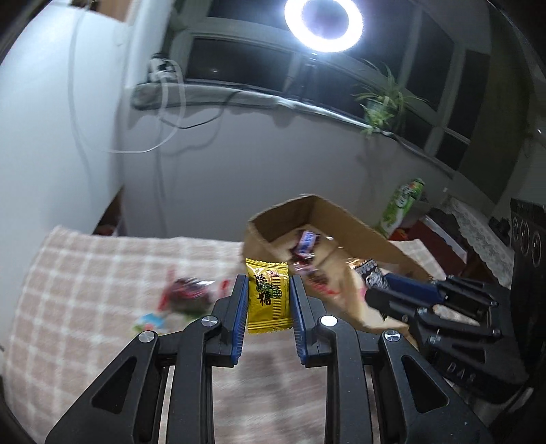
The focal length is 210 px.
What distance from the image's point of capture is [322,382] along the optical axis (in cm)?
17.1

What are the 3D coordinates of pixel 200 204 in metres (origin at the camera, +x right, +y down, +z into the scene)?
(-0.237, -0.078, 0.691)

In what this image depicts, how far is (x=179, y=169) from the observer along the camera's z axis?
599mm

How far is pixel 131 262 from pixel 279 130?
0.540m

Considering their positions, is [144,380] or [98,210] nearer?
[144,380]

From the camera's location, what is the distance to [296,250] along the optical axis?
292 millimetres

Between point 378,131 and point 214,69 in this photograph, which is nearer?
point 378,131

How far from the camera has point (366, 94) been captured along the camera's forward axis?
24.44 inches

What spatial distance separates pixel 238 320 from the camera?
8.1 cm

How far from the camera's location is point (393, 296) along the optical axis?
134mm

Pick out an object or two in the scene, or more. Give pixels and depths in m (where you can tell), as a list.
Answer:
- checked cloth (85, 273)
- small yellow foil candy packet (268, 294): 0.116 m

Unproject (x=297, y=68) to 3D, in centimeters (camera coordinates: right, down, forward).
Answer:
(18.1, -101.5, 105.4)

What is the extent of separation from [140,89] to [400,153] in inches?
37.77

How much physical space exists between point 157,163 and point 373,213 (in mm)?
924

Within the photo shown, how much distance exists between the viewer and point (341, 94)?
1218 mm

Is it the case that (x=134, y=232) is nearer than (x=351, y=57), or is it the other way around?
(x=134, y=232)

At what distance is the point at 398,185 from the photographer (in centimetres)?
83.4

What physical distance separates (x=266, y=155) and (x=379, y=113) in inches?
15.92
